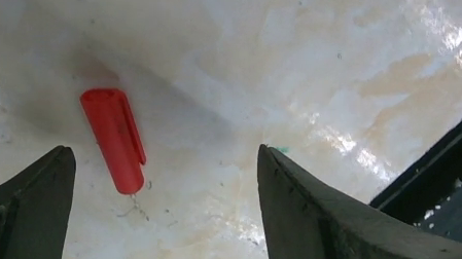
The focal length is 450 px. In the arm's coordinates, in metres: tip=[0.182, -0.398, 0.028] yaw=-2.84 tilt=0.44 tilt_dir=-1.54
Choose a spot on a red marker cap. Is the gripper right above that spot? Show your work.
Red marker cap: at (112, 139)
Going straight down, the gripper lands at: (159, 133)
Error right in the picture ≈ -0.017 m
Error up in the picture ≈ 0.002 m
Picture right, in the arm's axes = (cos(yaw), sin(yaw)) = (cos(-2.84), sin(-2.84)) = (-0.955, -0.297)
Picture up, in the arm's axes = (-sin(yaw), cos(yaw)) = (0.297, -0.955)
Move = error right · picture right + error up · picture up = -0.017 · (-0.955, -0.297) + 0.002 · (0.297, -0.955) = (0.017, 0.003) m
Goal = tip + move = (0.182, -0.398) + (0.017, 0.003) = (0.199, -0.395) m
Length of the move = √(0.017² + 0.003²) = 0.017 m
Lined up (within 0.02 m)? 0.017 < 0.02, so yes
